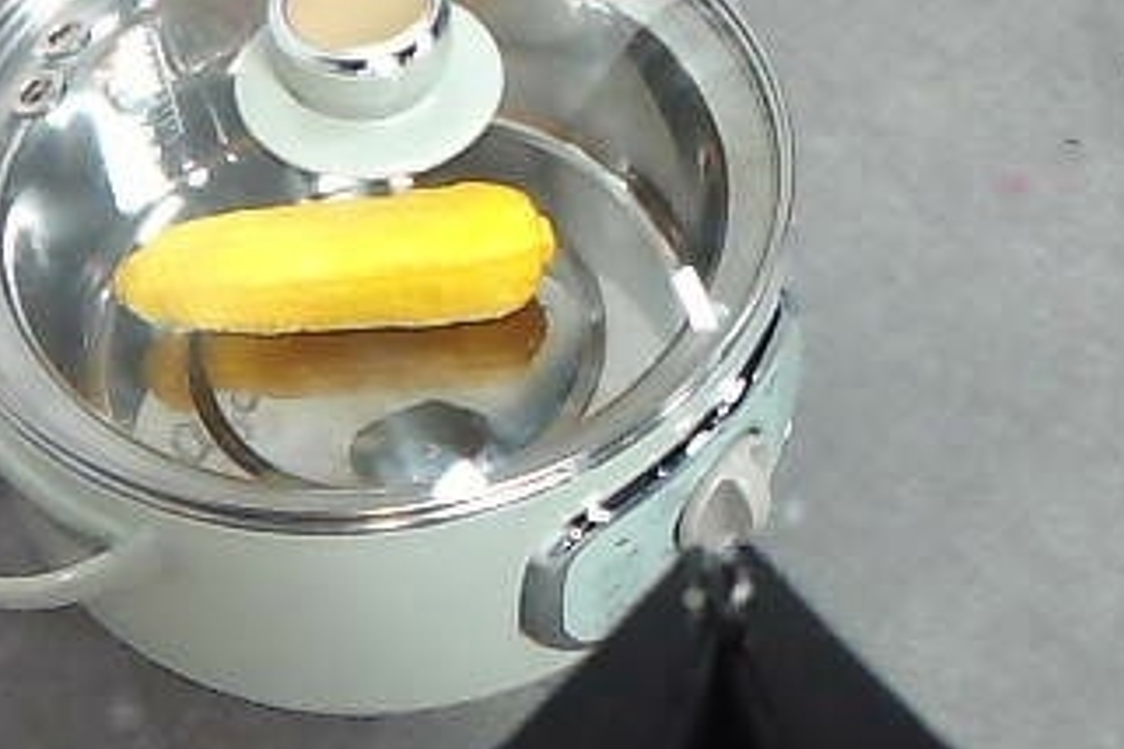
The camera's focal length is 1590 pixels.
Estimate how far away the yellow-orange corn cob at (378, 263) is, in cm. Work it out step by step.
Physical span ≈ 13.6 cm
Edge pixels: (116, 294), (554, 243)
Apparent span = √((554 − 116)² + (294 − 243)²) = 441 px
Distance = focal length × physical span / apparent span = 1590 × 13.6 / 441 = 49.0 cm
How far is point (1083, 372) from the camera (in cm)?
58.7
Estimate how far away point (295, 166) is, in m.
0.413
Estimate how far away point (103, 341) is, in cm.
47.3
